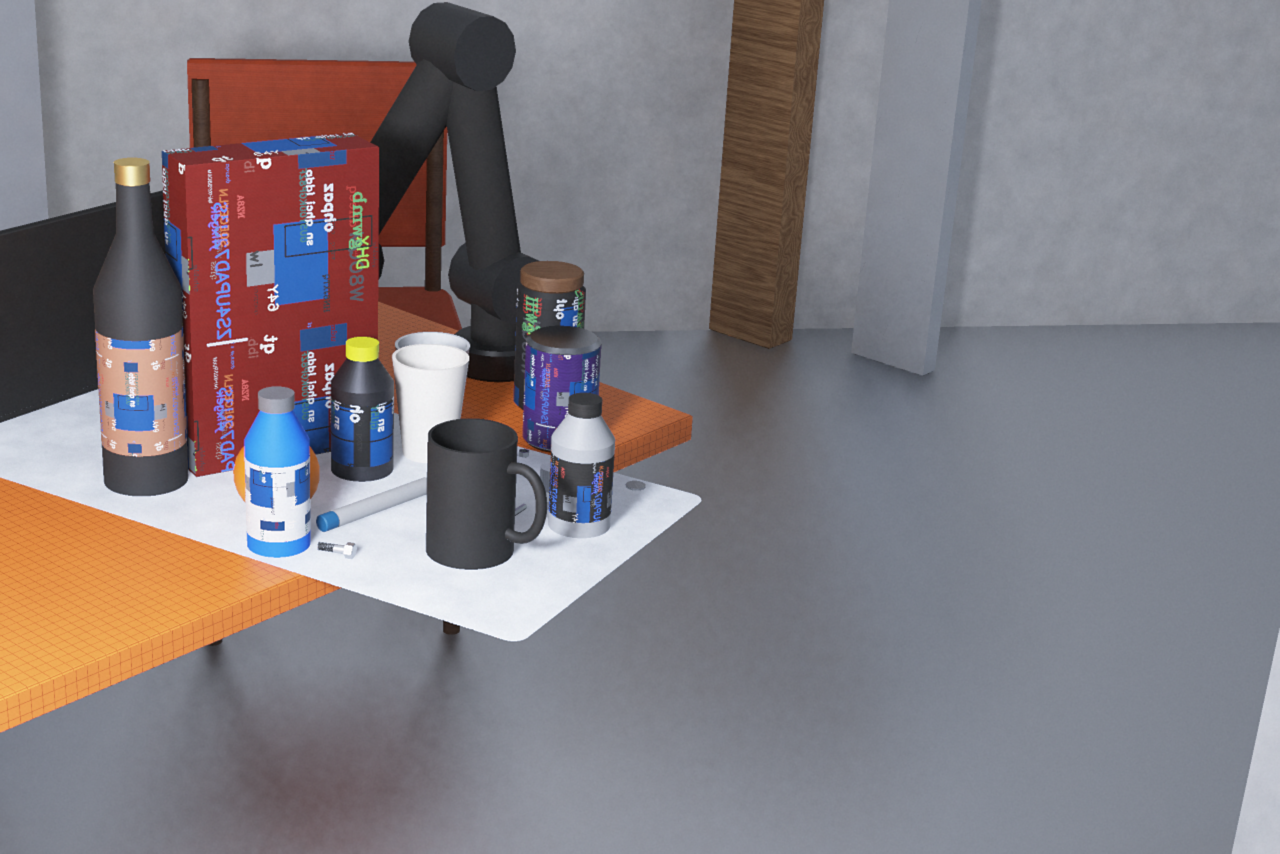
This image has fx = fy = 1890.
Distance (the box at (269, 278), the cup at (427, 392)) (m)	0.18
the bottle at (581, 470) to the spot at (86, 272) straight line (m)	0.56
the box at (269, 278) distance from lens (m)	1.73
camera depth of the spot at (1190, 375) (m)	4.43
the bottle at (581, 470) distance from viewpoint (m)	1.66
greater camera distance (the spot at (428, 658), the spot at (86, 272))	spot at (428, 658)
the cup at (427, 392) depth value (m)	1.78
